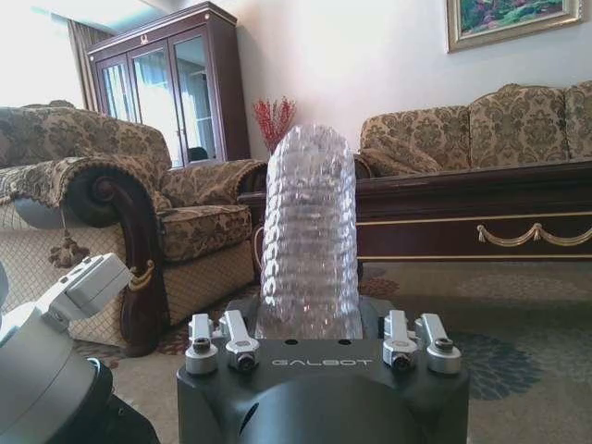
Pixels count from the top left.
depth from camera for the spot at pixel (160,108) The camera is 3.454 meters from the spot at pixel (160,108).
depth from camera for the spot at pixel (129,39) The camera is 3.386 meters from the spot at pixel (129,39).
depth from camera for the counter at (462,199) The camera is 0.830 meters from the counter at (462,199).
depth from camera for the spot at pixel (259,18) The camera is 3.273 meters from the spot at pixel (259,18).
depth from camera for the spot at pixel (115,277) The camera is 0.245 meters from the spot at pixel (115,277).
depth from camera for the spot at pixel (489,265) The camera is 1.851 meters from the spot at pixel (489,265).
